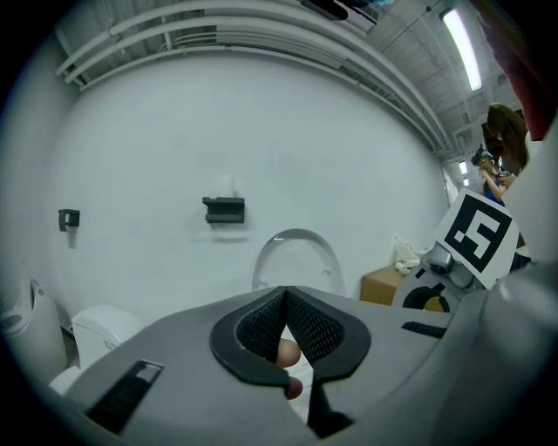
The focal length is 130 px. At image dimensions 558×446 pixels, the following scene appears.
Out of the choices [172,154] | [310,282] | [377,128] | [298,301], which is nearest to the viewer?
[298,301]

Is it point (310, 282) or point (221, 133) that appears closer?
point (310, 282)

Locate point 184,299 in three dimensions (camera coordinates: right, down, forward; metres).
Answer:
(-0.446, 0.349, 0.466)

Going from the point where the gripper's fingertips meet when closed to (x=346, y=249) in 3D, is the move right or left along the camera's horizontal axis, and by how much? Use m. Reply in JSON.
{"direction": "right", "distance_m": 0.373}

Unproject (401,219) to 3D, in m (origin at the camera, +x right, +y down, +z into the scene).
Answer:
(1.091, -0.031, 0.972)

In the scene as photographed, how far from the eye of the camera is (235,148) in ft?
1.98

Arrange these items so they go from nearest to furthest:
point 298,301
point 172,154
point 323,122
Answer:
point 298,301 < point 172,154 < point 323,122

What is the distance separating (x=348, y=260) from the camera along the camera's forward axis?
2.405 ft

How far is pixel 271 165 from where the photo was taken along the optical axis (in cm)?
65.0

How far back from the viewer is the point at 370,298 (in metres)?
0.66

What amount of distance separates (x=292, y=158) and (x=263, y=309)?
29.17 inches

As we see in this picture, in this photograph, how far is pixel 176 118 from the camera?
1.685ft

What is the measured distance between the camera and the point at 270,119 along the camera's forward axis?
67.9 centimetres

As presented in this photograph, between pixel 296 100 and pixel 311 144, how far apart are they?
41.3 cm

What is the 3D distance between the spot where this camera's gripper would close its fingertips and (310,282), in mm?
390

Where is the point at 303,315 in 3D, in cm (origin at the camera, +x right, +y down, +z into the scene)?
(1.5, 6.6, 8.1)

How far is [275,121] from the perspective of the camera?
2.256ft

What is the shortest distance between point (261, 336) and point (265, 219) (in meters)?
0.55

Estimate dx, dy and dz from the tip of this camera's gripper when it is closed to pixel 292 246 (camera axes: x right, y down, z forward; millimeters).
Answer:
(27, 31, 353)

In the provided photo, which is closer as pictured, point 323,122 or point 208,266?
point 208,266

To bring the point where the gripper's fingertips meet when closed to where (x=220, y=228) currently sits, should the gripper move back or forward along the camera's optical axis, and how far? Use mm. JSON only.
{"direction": "forward", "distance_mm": 439}

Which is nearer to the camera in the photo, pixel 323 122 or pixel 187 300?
pixel 187 300

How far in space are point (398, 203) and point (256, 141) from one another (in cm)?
126.8

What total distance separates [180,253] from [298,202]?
0.61 m

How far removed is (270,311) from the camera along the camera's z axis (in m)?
0.08

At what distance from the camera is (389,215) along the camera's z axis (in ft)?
2.98

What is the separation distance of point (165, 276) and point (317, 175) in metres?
0.94
